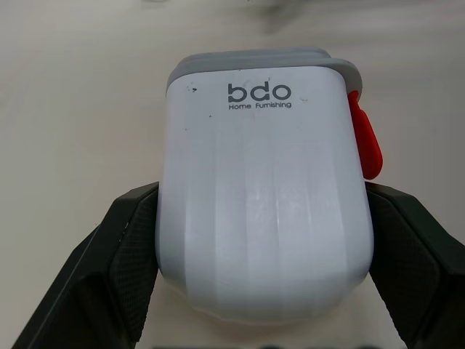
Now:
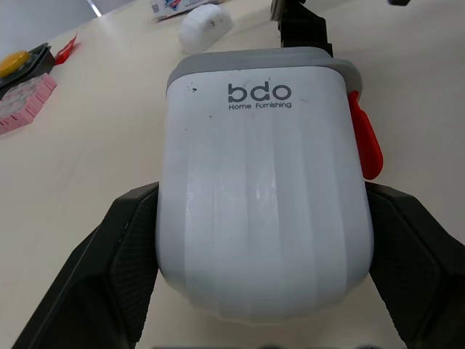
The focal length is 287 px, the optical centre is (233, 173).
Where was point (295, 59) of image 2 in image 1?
moved
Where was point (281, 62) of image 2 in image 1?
moved
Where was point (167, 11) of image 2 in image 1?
out of view
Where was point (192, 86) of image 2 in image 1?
moved
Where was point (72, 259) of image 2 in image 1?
on the gripper
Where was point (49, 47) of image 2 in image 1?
out of view
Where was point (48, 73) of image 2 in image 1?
out of view
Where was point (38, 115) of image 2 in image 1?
out of view
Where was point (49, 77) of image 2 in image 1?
out of view
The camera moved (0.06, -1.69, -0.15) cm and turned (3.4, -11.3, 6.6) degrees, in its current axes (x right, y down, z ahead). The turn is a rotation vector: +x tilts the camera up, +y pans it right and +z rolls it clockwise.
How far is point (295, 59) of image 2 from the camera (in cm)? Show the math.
Match in image 1: it moved, so can't triangulate
Estimated depth ≈ 9.6 cm
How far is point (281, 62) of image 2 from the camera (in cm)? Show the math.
Match in image 1: it moved, so can't triangulate
Estimated depth ≈ 9.5 cm
